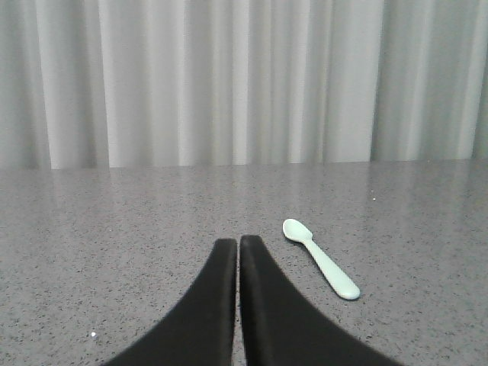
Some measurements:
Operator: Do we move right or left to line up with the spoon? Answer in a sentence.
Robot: In this image, the spoon sits on the gripper's right.
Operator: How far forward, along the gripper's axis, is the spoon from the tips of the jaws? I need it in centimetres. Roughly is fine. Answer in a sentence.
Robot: In the gripper's forward direction, the gap from the tips to the spoon measures 30 centimeters.
